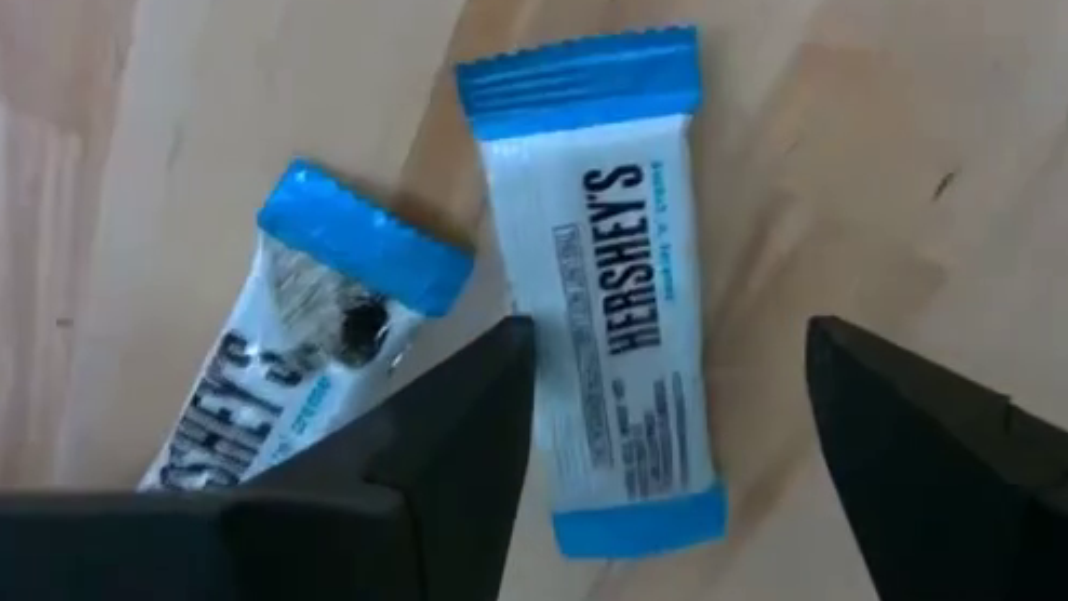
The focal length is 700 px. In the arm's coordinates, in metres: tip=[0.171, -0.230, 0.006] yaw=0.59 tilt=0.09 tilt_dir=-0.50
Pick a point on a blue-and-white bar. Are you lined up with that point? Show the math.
Blue-and-white bar: pixel (617, 292)
Where the gripper would land: (670, 329)
Offset right in the picture: about -0.009 m
Offset up in the picture: about 0.007 m
Picture right, in the arm's axes = (cos(yaw), sin(yaw)) = (cos(0.59), sin(0.59)) = (0.831, 0.556)
Picture up, in the arm's axes = (-sin(yaw), cos(yaw)) = (-0.556, 0.831)
Move = offset right * picture right + offset up * picture up = -0.009 * (0.831, 0.556) + 0.007 * (-0.556, 0.831) = (-0.011, 0.001) m
Target = tip + move = (0.171, -0.230) + (-0.011, 0.001) = (0.160, -0.229) m
Length of the move = sqrt((-0.011)^2 + 0.001^2) = 0.011 m
Lined up (within 0.02 m)? 0.011 < 0.02, so yes
